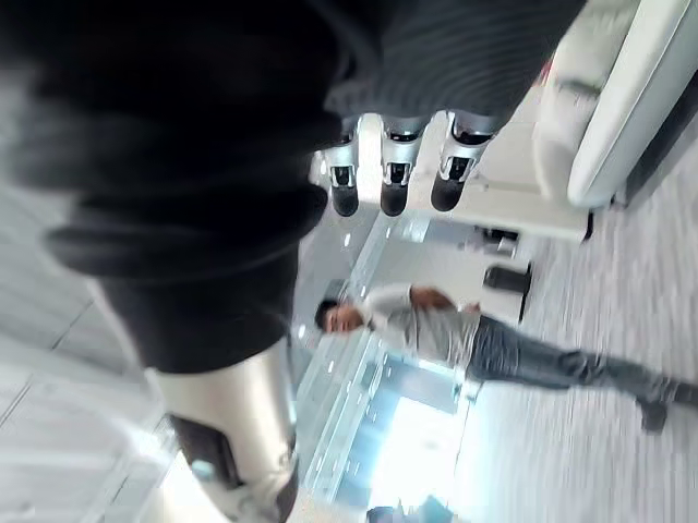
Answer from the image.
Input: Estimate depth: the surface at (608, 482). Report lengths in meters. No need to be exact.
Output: About 1.27 m.
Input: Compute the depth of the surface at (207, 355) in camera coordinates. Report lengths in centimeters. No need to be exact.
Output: It's 8 cm away.
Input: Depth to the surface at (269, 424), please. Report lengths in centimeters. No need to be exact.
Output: 10 cm from the camera.
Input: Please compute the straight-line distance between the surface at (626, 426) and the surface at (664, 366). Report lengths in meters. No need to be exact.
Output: That's roughly 0.28 m.
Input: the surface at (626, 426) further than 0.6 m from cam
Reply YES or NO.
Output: YES
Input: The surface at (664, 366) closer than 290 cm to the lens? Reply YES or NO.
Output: YES
